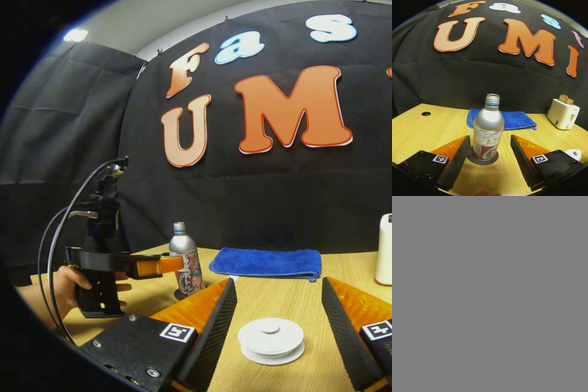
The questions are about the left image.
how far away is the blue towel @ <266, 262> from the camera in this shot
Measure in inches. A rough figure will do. 21 in
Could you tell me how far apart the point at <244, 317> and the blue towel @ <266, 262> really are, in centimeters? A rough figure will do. 27 cm
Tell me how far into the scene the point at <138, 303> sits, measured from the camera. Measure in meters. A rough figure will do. 0.40 m
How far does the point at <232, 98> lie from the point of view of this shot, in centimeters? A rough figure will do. 67 cm
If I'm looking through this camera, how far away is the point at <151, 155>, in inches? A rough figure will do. 39 in
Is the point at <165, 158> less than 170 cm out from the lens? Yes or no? Yes
